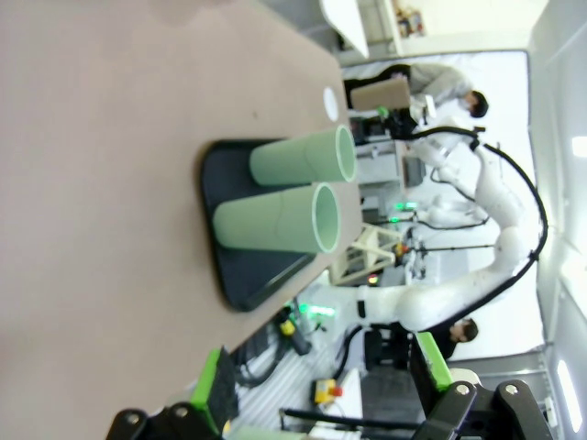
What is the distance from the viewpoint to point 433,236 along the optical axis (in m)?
2.223

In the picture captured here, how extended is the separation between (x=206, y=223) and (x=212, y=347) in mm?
177

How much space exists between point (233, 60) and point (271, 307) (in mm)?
437

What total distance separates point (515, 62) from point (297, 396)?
11.931 ft

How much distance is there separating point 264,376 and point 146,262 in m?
0.556

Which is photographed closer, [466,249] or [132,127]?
[132,127]

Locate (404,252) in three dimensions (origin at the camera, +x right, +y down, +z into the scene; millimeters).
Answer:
(734, 184, 2156)

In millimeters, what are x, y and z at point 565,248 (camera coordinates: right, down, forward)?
(3599, 314, 3384)

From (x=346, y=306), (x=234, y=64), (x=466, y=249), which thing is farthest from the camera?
(x=466, y=249)

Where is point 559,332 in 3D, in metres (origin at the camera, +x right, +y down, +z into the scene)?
(3.842, 1.558, 3.570)

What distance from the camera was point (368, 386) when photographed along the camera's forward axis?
10.539 ft

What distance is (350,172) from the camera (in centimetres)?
52.9

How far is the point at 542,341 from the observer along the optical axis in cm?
353.4

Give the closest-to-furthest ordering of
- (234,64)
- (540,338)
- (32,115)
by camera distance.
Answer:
(32,115) → (234,64) → (540,338)

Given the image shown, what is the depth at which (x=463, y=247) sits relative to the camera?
7.057 feet

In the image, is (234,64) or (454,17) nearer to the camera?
(234,64)

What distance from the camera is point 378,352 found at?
2.372m

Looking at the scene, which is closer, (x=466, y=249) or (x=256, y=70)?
(x=256, y=70)

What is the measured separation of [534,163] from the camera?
324.8 centimetres

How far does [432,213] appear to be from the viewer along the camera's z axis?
204.6cm

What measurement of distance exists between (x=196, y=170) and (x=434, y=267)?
86.56 inches

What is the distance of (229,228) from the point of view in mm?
447

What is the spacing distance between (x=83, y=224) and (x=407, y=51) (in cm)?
330.6
